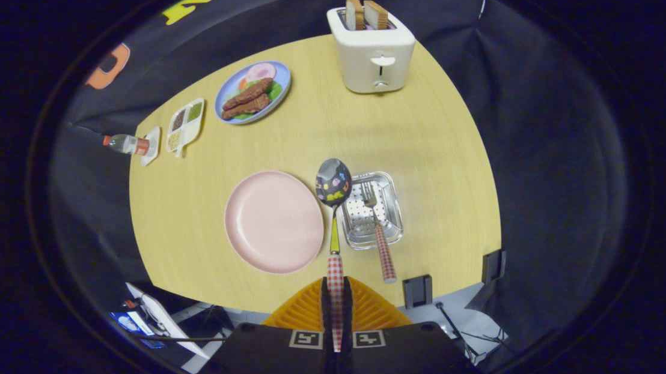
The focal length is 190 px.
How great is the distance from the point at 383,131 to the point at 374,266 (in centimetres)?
28.5

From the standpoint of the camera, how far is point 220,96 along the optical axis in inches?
14.49

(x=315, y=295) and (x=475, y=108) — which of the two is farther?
(x=475, y=108)

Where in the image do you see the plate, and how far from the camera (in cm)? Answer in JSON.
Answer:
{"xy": [273, 221], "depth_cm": 34.0}

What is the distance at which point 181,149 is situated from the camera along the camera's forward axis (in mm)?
384

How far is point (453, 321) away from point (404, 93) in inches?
60.41

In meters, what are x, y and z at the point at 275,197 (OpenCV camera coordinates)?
(-0.105, 0.021, 0.344)

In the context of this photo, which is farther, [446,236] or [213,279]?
[213,279]

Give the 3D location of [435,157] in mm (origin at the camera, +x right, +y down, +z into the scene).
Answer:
(190, -65, 321)

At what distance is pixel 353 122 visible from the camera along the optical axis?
35.1cm

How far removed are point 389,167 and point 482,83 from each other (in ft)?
2.239

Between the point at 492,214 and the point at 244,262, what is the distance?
20.48 inches

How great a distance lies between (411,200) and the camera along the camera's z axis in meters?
0.317

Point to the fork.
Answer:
(381, 241)

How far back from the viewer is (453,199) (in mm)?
306

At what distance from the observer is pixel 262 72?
36.9 cm

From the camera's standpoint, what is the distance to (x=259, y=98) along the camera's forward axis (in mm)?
346

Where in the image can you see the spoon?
[334, 214]

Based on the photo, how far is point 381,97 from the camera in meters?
0.348
